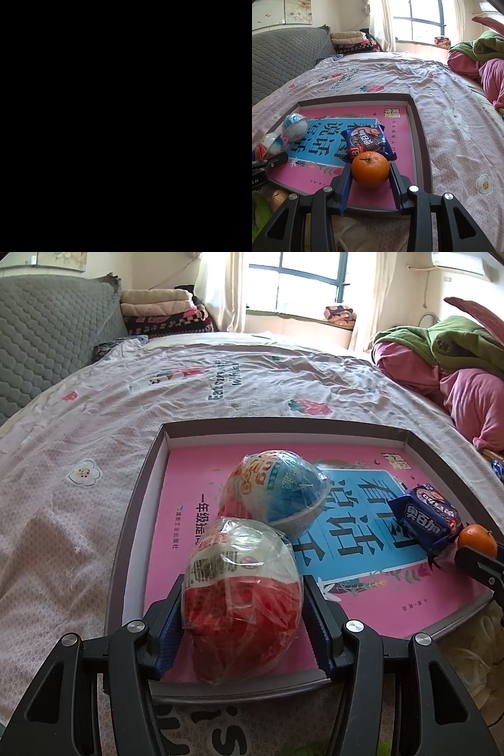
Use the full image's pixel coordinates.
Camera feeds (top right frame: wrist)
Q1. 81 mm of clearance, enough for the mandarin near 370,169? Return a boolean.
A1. True

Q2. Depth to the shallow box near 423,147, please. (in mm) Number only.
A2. 135

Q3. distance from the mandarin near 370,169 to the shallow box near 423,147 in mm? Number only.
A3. 75

